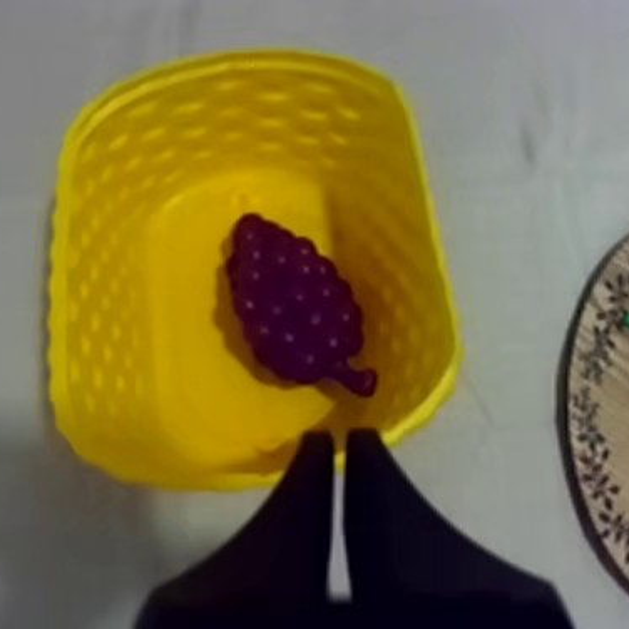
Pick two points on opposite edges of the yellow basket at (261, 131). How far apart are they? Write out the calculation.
Physical span ≈ 19.1 cm
Edge pixels: (51, 308), (436, 228)
Apparent span = √((436 − 51)² + (308 − 228)²) = 393 px
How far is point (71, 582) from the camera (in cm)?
35.7
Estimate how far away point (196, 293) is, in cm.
41.3
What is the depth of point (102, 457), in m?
0.27
